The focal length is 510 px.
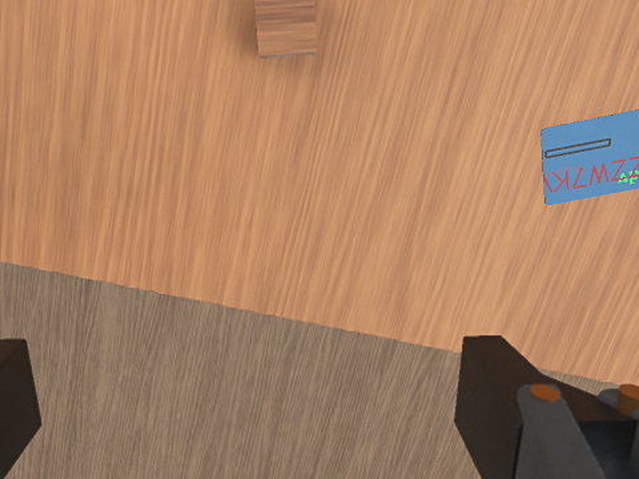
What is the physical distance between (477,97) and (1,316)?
128.7cm

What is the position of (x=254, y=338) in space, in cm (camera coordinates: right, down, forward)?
(-16.3, 25.0, 128.6)

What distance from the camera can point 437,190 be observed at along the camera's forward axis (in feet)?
1.19

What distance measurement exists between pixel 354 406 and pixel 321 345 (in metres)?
0.20

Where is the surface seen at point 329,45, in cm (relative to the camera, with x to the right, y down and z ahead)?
(0.6, -12.4, 33.1)

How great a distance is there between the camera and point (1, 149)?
336 millimetres

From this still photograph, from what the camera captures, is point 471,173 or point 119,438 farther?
point 119,438

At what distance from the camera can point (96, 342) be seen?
1264mm

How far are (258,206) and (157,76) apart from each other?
0.11 m

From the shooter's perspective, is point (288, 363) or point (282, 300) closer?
point (282, 300)

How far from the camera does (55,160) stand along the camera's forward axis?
34.0 cm

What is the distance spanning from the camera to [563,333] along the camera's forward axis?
1.314 feet

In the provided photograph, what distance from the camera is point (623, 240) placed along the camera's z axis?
1.252ft

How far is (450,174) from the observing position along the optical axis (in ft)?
1.18

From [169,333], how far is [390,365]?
22.34 inches

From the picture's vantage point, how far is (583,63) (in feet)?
1.13
